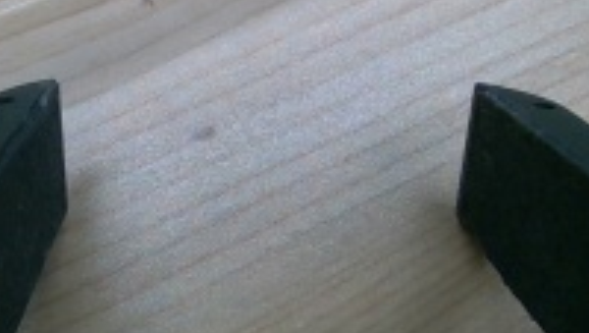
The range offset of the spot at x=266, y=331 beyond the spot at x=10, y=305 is 32 mm.
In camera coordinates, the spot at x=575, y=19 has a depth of 135 mm.
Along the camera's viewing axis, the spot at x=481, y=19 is 132 mm out.
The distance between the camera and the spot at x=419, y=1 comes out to 132 mm.
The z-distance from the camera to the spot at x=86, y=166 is 110 mm.
